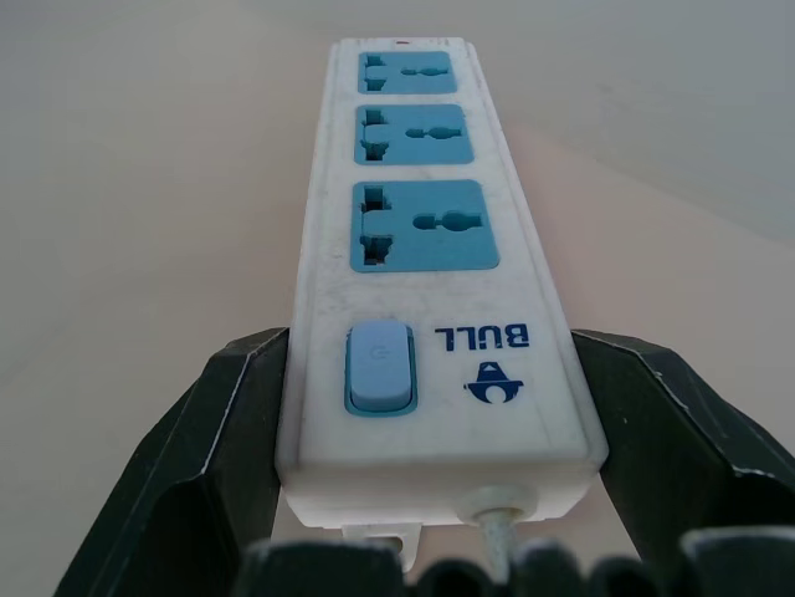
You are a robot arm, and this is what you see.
* **the blue switch camera range:** 8 centimeters
